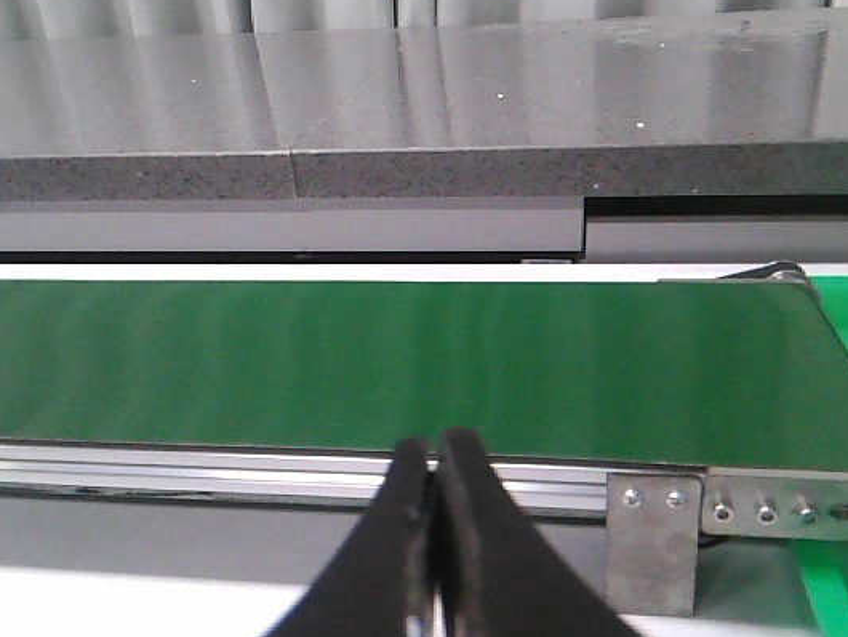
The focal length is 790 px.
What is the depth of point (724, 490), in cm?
28.4
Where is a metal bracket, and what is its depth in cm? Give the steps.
Position in the image: (652, 509)
Edge pixels: (607, 542), (697, 546)
Size in pixels = sqrt((697 - 607)^2 + (546 - 542)^2) = 90 px
Actual size: about 3.3 cm
Depth = focal length * actual size / size in pixels = 790 * 3.3 / 90 = 29.0 cm
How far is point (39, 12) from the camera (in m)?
1.277
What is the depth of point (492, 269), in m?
0.617
